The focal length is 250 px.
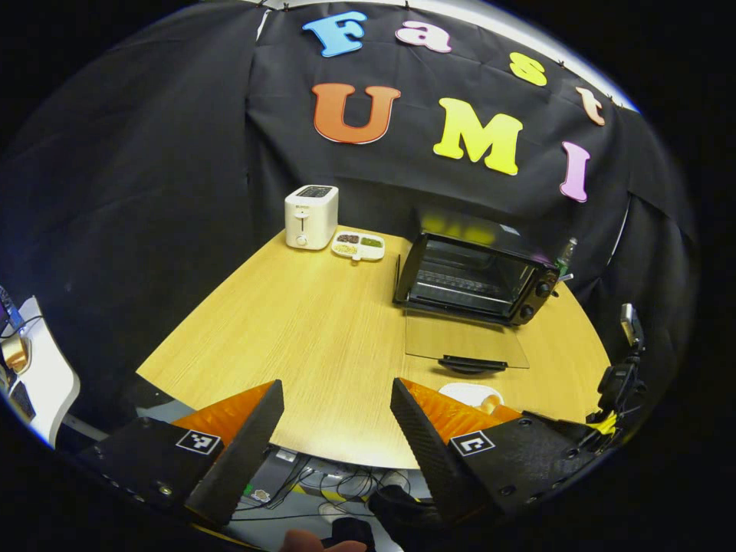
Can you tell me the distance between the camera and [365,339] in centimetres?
41.3

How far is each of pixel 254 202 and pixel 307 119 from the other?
0.401 m

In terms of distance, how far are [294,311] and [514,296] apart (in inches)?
18.26

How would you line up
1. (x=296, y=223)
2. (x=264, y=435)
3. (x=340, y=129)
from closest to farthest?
(x=264, y=435), (x=296, y=223), (x=340, y=129)

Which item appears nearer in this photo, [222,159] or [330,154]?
[222,159]

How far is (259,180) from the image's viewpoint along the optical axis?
0.775 metres

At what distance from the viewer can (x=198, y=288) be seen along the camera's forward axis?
28.13 inches

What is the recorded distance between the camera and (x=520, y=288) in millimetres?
449

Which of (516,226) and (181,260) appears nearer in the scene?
(181,260)

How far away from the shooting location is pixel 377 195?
834mm

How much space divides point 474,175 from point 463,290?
57.8cm

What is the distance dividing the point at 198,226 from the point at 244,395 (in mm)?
755

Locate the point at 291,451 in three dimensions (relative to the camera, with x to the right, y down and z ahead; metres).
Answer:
(-0.091, 0.258, 0.228)

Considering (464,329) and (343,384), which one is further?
(464,329)

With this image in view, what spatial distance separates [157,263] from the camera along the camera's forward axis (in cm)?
53.4

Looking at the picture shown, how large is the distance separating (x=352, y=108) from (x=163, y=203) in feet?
2.305

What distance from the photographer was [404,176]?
0.805 meters

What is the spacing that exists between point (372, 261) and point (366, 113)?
0.597 meters

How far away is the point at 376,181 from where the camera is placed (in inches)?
32.00

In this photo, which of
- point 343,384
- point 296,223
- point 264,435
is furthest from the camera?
point 296,223

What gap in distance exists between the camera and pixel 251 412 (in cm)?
9.2

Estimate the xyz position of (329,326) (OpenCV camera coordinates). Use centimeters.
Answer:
(-6.8, 10.3, 42.3)

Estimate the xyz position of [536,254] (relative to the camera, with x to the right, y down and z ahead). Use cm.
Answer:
(35.5, -5.4, 42.4)
